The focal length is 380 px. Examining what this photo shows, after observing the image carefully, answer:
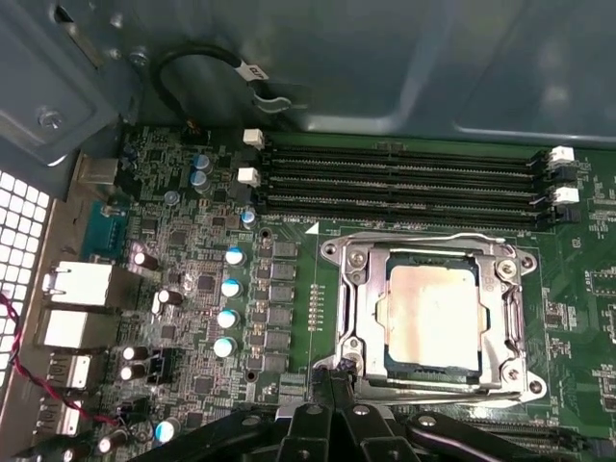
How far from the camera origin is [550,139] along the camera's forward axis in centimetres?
19.3

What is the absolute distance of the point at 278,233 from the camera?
7.49 inches

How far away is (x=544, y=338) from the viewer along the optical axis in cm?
17.5

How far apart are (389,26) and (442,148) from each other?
0.080 metres

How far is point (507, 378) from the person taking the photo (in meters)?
0.164

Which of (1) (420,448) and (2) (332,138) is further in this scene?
(2) (332,138)

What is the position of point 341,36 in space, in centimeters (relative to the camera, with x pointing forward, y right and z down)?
(14.3, 1.3, -7.6)

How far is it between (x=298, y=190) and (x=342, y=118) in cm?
4.4

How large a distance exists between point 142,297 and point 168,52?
0.110m

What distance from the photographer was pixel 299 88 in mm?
176

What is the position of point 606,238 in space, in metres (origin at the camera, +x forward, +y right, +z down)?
(0.186, 0.148, 0.001)

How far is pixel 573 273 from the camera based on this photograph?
0.597ft

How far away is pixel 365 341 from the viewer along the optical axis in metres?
0.170

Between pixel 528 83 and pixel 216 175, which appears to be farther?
pixel 216 175

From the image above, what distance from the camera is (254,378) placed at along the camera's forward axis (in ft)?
0.567

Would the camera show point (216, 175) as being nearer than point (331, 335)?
No

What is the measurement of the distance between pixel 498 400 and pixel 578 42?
146 millimetres

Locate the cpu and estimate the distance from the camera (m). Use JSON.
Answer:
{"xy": [430, 320], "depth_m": 0.170}
